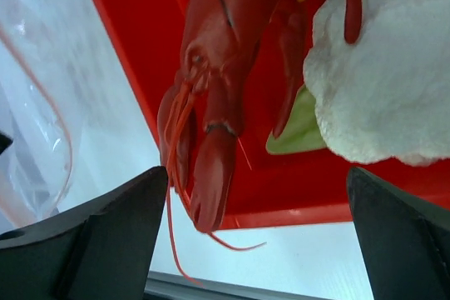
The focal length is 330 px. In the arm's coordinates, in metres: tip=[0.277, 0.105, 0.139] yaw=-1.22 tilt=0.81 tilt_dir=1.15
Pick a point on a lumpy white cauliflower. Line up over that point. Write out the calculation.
Lumpy white cauliflower: at (422, 62)
Where the gripper would land: (360, 111)
Error right in the picture: about 0.053 m
Error up in the picture: about 0.049 m
Picture right, in the arm's axes = (cos(yaw), sin(yaw)) = (cos(-1.22), sin(-1.22)) = (0.344, -0.939)
Picture up, in the arm's axes = (-sin(yaw), cos(yaw)) = (0.939, 0.344)
Move = error right * picture right + error up * picture up = 0.053 * (0.344, -0.939) + 0.049 * (0.939, 0.344) = (0.064, -0.033) m
Goal = tip + move = (0.277, 0.105) + (0.064, -0.033) = (0.341, 0.072) m
Length of the move = sqrt(0.064^2 + (-0.033)^2) = 0.072 m
Lined up to begin with (within 0.02 m)? 0.072 >= 0.02, so no
